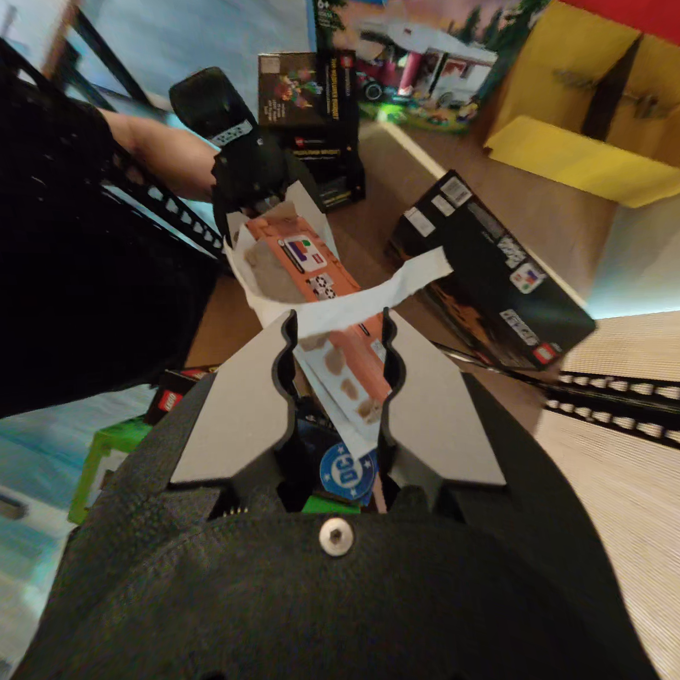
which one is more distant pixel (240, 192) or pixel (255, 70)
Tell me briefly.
My answer is pixel (255, 70).
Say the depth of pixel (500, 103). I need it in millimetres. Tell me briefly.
I'd estimate 461 mm.
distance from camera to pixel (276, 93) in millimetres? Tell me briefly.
379 mm.
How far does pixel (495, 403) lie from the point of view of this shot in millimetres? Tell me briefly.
Pixel (495, 403) sits about 81 mm away.
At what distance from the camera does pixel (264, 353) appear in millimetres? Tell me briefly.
100 mm, roughly.
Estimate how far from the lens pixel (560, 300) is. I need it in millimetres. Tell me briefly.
That's 347 mm.
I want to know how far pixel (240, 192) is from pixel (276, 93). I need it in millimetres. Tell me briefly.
I'd say 208 mm.
